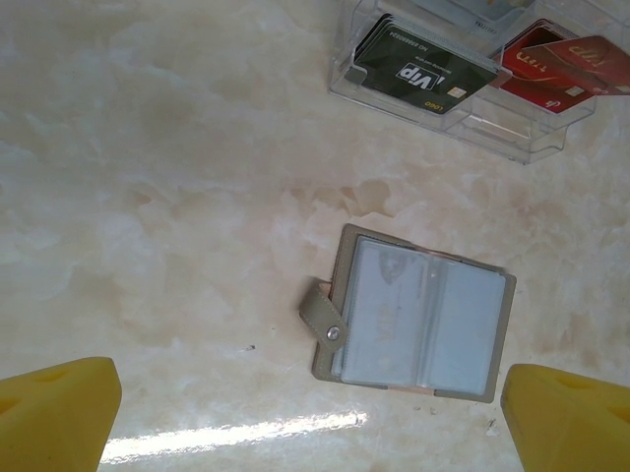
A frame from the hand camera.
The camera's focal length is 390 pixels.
Operator: With image x growing to the right, if the target is the wallet and the gripper is at the reddish credit card at (589, 61), is the error (target x minus gripper x) positive or negative? Return JSON.
Robot: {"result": "negative"}
Operator: If the wallet were removed, would the number of items to the right of the gripper, from the camera's view, go down? Return JSON.
Robot: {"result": "yes"}
